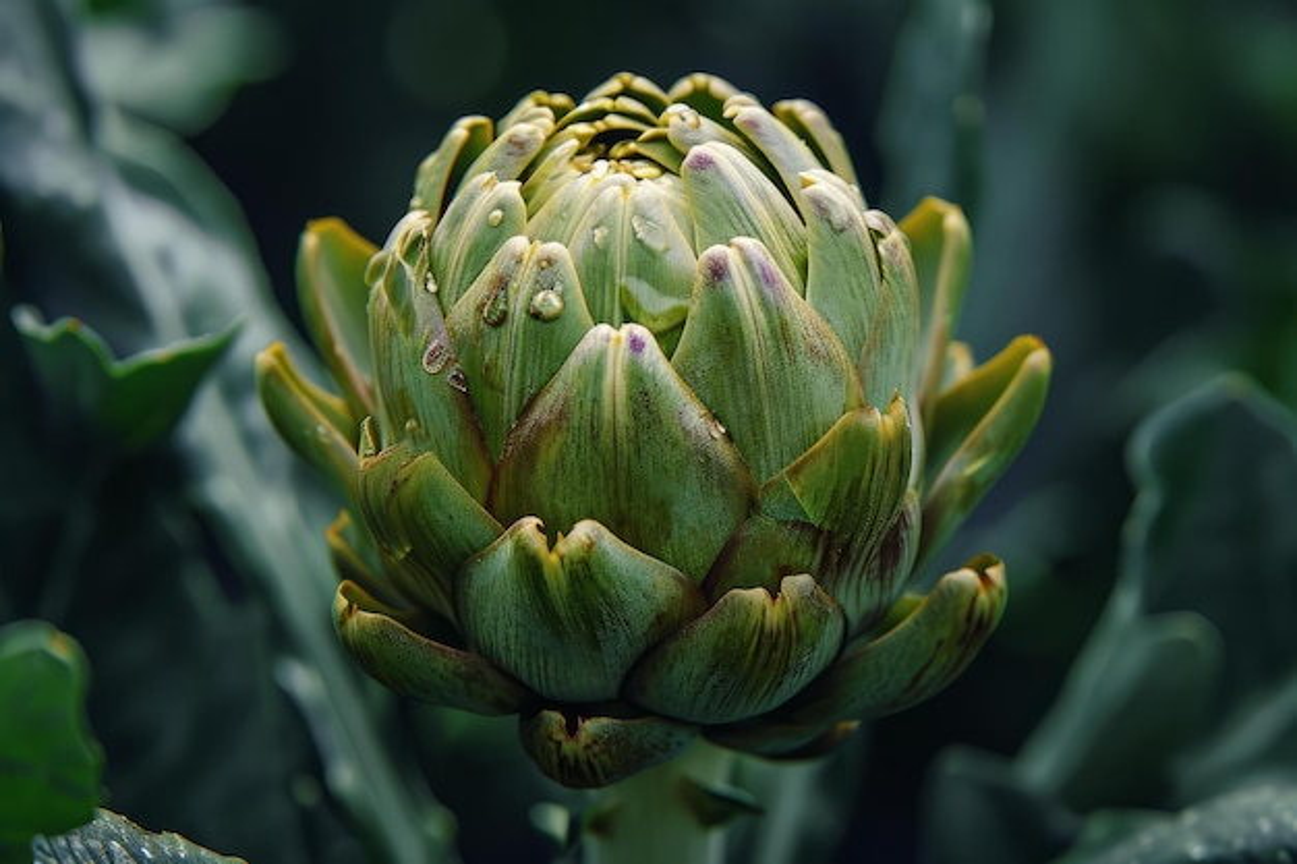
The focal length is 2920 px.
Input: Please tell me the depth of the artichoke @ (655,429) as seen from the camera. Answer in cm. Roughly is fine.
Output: Approximately 38 cm
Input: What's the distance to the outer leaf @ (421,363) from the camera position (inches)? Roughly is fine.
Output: Approximately 16 in
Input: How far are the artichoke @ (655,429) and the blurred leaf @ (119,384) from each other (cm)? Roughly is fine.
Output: Approximately 13 cm
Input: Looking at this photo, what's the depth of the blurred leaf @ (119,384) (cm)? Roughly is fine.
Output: Approximately 47 cm
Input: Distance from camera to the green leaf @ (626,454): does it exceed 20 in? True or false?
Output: False
